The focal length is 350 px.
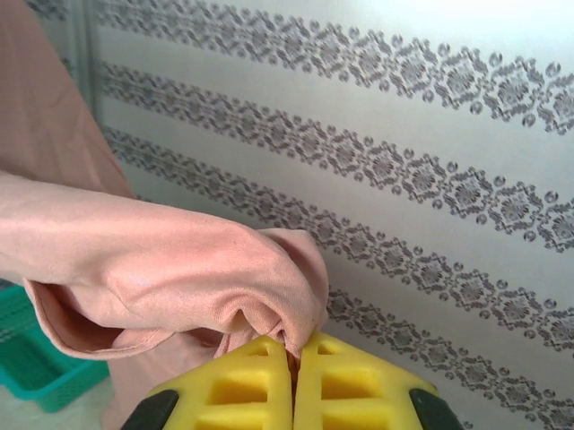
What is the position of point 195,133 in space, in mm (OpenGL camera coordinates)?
(-174, 162, -665)

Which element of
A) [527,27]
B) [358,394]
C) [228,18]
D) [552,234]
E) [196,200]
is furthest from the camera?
[196,200]

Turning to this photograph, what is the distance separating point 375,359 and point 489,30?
46.2cm

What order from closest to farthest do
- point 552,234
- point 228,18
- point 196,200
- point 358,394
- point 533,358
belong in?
point 358,394 → point 552,234 → point 533,358 → point 228,18 → point 196,200

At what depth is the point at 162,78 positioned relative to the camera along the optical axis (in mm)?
658

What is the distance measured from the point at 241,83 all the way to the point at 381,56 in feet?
0.761

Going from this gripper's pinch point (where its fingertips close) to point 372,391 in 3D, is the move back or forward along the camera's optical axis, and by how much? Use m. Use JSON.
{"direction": "back", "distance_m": 0.026}

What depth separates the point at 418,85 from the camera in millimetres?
456

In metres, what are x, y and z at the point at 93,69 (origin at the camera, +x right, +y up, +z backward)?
(-0.407, 0.315, -0.735)

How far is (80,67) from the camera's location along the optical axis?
710 mm

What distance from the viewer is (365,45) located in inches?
18.55

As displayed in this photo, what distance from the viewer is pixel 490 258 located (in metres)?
0.483

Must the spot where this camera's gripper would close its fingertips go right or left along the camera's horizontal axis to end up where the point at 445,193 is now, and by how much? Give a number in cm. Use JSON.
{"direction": "right", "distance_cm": 21.7}

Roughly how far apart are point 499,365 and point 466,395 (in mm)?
83

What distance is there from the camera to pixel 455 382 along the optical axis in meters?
0.572

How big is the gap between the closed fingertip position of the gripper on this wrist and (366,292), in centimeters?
53.0

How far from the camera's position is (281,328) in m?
0.082

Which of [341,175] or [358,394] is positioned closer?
[358,394]

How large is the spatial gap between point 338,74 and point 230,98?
19.8 centimetres

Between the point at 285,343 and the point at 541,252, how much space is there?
0.491m

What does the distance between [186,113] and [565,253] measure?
629 millimetres

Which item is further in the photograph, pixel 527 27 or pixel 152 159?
pixel 152 159

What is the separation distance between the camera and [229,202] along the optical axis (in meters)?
0.680

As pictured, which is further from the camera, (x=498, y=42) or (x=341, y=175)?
(x=341, y=175)

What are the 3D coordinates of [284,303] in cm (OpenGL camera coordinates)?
(-0.1, -1.9, -8.0)

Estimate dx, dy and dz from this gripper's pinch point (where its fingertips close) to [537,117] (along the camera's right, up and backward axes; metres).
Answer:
(0.291, 0.153, -0.312)

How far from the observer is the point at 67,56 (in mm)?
712
